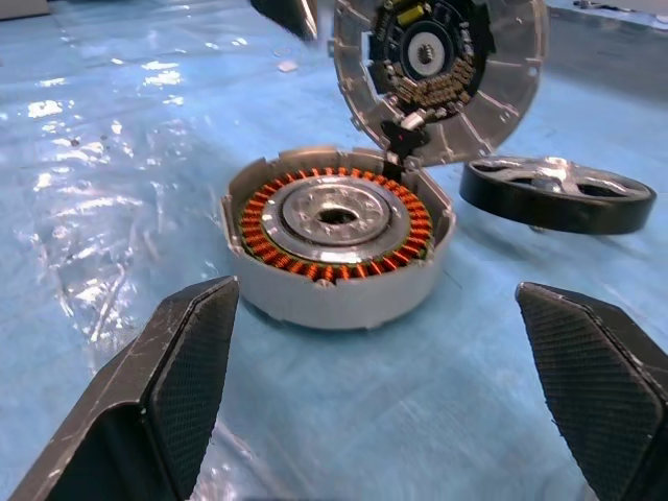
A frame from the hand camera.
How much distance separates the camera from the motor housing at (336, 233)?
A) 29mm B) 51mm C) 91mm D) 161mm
D
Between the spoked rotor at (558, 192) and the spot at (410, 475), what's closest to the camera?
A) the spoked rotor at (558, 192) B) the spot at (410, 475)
B
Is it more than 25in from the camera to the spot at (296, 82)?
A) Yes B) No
B
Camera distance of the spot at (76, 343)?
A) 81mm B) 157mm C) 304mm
B
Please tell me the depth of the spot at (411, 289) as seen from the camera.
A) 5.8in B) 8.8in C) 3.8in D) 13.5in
A
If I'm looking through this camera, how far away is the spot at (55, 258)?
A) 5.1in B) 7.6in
B
